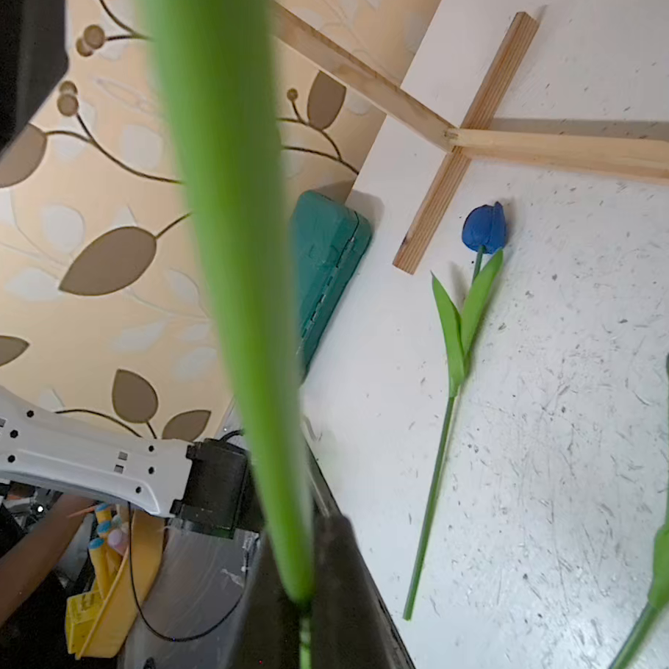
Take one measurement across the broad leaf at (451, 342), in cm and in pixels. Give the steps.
Actual size ~ 8.4 cm
Endpoints: (443, 286), (459, 387)
Size in pixels = sqrt((459 - 443)**2 + (387 - 286)**2) = 102 px
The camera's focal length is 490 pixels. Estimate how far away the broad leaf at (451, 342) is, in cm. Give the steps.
Distance = focal length * actual size / size in pixels = 490 * 8.4 / 102 = 40.4 cm
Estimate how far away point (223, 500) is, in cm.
50.2
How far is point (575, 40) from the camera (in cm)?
44.1
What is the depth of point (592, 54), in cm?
41.5
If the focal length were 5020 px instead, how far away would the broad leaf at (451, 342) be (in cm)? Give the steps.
Distance = focal length * actual size / size in pixels = 5020 * 8.4 / 102 = 413.4 cm
